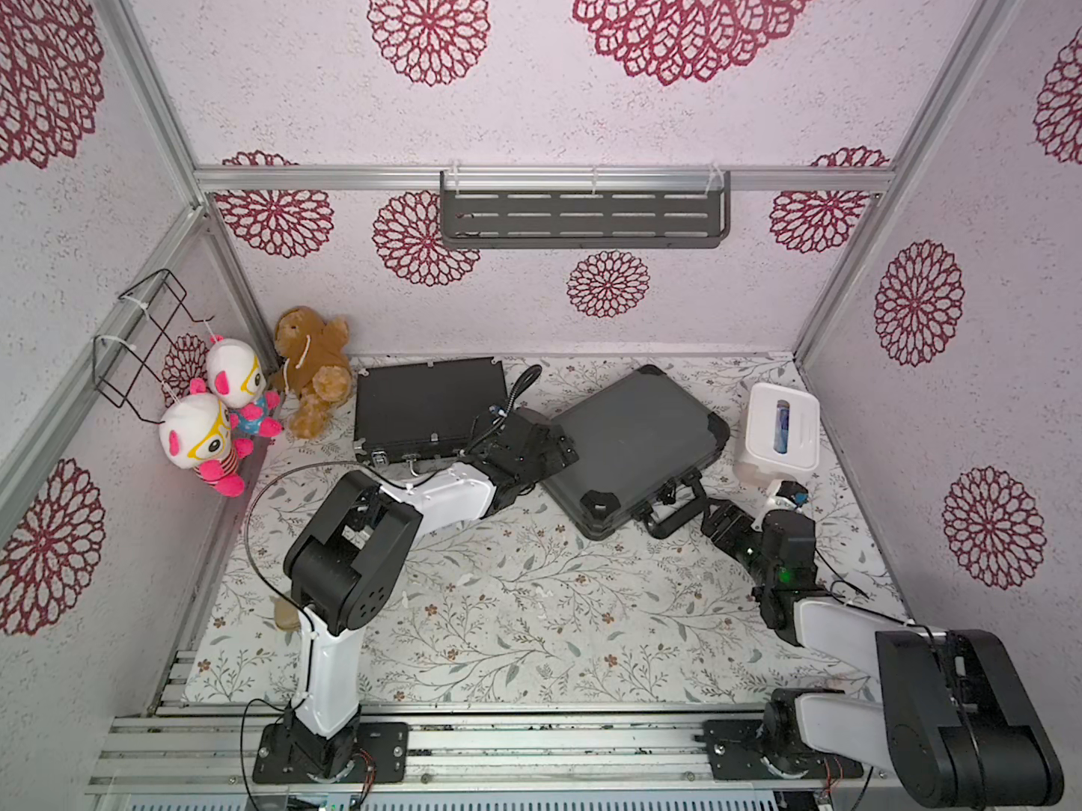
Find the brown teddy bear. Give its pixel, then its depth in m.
(316, 373), 1.004 m
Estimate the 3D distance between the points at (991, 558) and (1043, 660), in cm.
13.4
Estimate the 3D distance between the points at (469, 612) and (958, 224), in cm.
95.9
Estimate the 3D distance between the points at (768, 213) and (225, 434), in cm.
102.5
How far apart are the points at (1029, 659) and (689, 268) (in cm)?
79.4
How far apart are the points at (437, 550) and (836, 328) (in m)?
0.934
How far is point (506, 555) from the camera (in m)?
0.947
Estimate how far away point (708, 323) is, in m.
1.233
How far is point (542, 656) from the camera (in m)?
0.841
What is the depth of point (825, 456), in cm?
108.9
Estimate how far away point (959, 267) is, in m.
0.852
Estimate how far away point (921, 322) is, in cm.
93.1
